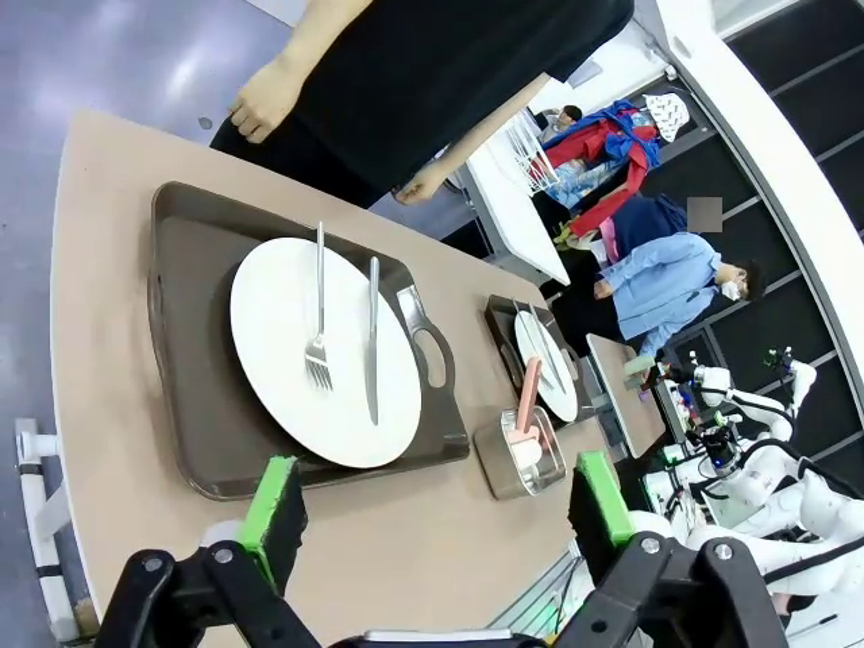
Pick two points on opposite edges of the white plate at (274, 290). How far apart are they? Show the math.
True size ≈ 25.4 cm
Edge pixels: (262, 246), (388, 461)
Apparent size = √((388 − 262)² + (461 − 246)²) = 249 px
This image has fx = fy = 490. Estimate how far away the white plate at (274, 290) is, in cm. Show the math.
Depth = focal length × true size / apparent size = 490 × 25.4 / 249 = 50.0 cm
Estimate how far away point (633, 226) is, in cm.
288.8
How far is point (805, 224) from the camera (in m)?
3.15
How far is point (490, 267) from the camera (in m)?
1.06
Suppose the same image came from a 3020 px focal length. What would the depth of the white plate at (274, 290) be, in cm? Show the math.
Depth = focal length × true size / apparent size = 3020 × 25.4 / 249 = 308.1 cm
